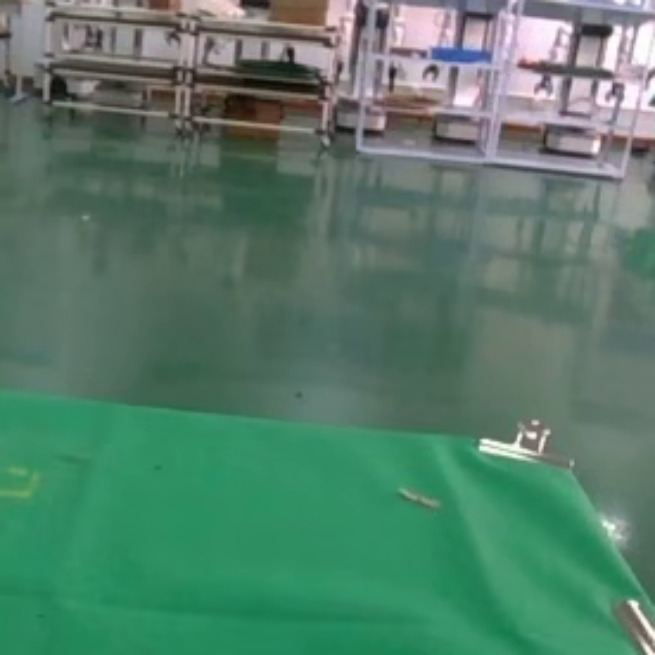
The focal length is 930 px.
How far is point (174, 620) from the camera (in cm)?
53.3
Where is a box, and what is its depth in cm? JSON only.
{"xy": [295, 5], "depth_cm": 621.9}
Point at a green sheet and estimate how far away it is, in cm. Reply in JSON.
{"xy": [195, 634], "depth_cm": 52.3}
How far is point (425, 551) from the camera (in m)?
0.626
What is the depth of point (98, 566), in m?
0.579
